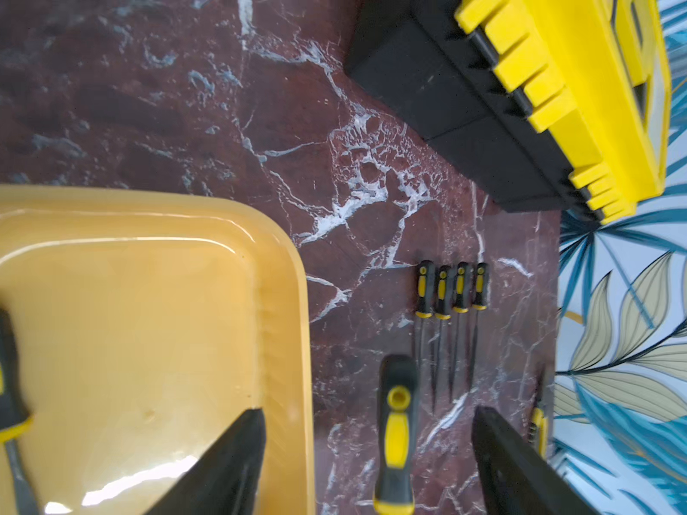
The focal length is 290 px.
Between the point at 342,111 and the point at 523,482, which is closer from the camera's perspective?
the point at 523,482

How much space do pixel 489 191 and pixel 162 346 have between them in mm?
409

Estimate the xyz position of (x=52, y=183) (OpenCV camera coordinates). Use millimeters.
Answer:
(-158, -38, 172)

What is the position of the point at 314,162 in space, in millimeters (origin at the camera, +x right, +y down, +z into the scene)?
(-24, -79, 259)

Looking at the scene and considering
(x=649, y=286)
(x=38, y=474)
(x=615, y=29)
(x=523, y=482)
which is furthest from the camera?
(x=649, y=286)

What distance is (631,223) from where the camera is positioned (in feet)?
1.695

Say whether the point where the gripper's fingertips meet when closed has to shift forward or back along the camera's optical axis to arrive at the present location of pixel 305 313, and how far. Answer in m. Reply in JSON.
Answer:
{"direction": "forward", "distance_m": 0.087}

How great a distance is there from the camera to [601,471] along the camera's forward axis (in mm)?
554

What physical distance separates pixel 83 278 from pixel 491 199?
457 mm

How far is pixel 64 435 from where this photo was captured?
0.173 metres

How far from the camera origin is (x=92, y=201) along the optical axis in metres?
0.130

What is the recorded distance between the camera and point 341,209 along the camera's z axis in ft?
0.903

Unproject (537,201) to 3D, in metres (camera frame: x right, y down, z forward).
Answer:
(0.264, -0.072, 0.368)

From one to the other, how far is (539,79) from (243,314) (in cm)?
26.2

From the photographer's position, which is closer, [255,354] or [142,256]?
[142,256]

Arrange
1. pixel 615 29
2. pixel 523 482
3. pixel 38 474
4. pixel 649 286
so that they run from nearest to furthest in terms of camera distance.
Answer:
pixel 523 482, pixel 38 474, pixel 615 29, pixel 649 286

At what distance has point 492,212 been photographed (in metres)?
0.426

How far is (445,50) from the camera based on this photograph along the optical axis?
0.196 meters

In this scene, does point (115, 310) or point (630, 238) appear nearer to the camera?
point (115, 310)

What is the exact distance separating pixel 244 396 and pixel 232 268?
91mm

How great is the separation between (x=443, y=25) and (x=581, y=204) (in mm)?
263

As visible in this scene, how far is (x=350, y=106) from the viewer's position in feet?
0.913

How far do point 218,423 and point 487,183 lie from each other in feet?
1.270

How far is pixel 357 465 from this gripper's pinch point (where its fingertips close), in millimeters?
243

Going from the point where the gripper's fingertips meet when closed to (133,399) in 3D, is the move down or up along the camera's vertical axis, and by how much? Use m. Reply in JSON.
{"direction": "down", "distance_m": 0.032}

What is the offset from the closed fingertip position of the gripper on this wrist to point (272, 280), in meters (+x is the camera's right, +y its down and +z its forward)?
(-0.058, -0.035, 0.113)

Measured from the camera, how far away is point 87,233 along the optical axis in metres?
0.173
